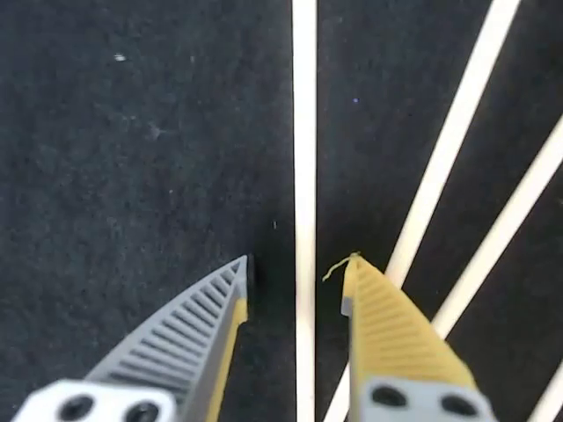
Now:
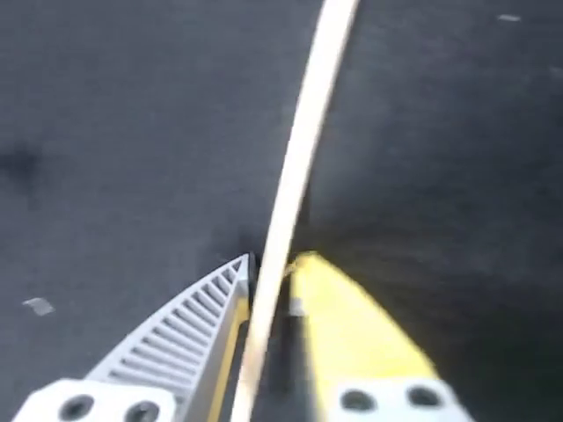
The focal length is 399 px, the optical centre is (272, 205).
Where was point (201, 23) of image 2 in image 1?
out of view
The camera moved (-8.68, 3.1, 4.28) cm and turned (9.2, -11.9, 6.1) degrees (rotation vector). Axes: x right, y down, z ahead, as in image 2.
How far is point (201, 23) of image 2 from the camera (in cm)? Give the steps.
In image 1: out of view, so can't triangulate
Depth by eye ~ 11.0 cm
